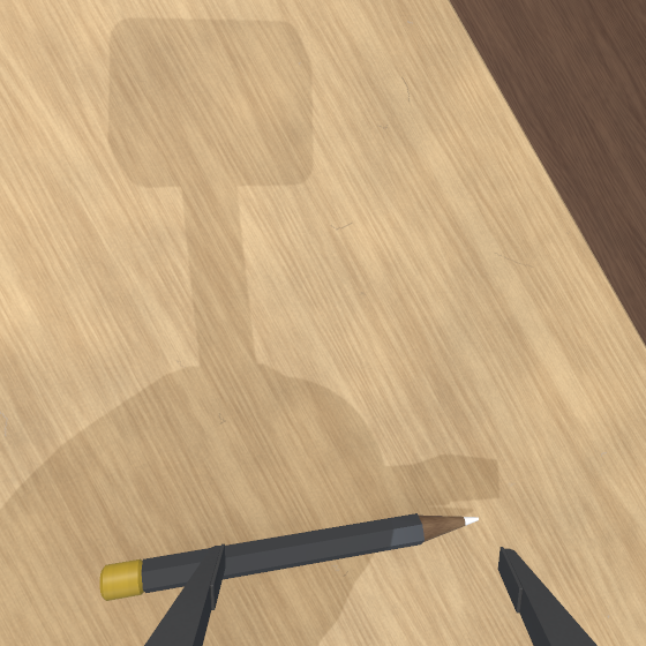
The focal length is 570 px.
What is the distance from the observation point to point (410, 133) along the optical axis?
19.9 cm

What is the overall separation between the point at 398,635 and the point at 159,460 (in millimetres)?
94

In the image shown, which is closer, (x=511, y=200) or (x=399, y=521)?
(x=399, y=521)

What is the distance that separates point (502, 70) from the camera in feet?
3.432

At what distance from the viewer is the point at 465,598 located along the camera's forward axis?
18.4 cm

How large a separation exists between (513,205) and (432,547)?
121mm

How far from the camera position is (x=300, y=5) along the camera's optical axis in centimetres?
19.9

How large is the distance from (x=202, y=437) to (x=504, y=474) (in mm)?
101

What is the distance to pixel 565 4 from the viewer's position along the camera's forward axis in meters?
1.082

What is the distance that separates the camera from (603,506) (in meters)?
0.195

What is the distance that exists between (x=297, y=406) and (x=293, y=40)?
126mm

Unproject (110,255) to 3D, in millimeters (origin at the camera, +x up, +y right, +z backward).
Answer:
(21, -67, -180)

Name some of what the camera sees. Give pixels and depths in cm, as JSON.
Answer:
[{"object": "pencil", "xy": [277, 553], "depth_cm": 16.8}]

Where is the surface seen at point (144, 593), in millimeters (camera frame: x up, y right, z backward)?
(-81, -54, -170)

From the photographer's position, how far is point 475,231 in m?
0.199

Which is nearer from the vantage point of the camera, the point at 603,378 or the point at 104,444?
the point at 104,444

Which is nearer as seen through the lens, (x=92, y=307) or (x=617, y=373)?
(x=92, y=307)

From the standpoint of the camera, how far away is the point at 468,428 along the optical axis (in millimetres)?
191
